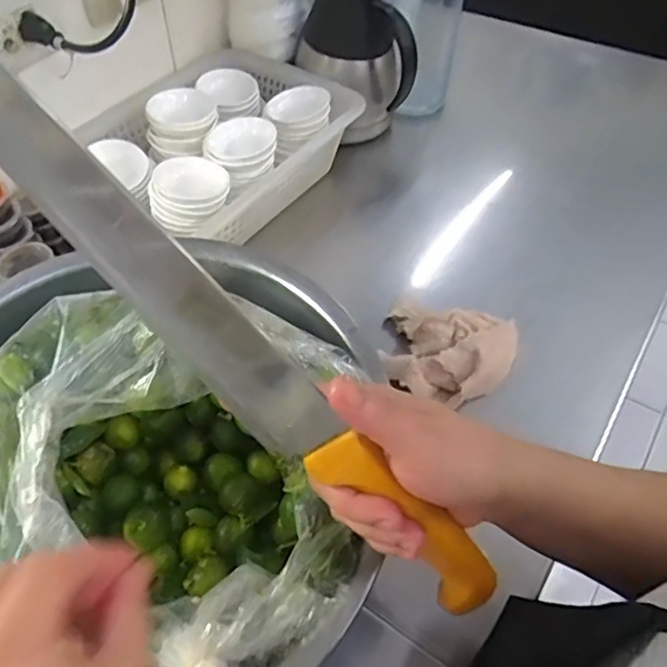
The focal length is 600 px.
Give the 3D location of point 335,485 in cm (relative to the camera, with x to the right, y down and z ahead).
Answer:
(0.0, 7.2, 28.7)

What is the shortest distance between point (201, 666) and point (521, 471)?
0.575 feet

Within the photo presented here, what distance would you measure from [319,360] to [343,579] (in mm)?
123

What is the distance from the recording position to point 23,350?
34.2 cm

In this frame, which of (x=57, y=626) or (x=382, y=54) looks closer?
(x=57, y=626)

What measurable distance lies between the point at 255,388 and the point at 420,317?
322mm

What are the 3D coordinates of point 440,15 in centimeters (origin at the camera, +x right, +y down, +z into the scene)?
(14.0, -41.7, 77.6)

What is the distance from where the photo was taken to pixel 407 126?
2.821 ft

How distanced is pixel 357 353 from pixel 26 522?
0.774 feet

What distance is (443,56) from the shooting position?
0.84m

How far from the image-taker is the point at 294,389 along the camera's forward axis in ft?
0.86

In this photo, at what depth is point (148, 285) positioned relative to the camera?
240 millimetres

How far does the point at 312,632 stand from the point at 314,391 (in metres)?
0.14

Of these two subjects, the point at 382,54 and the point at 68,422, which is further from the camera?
the point at 382,54

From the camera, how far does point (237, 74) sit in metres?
0.70

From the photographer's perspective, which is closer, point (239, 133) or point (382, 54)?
point (239, 133)

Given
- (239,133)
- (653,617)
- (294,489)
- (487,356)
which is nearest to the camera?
(653,617)

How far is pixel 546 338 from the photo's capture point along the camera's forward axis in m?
1.25

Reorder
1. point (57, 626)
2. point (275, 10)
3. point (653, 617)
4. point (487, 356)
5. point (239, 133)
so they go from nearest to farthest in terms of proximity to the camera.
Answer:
point (57, 626), point (653, 617), point (487, 356), point (239, 133), point (275, 10)

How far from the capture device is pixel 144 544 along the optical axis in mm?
347

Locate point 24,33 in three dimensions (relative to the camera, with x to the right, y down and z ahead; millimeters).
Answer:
(-284, -276, 518)

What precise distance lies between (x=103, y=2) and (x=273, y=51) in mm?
221

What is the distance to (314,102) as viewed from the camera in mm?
645
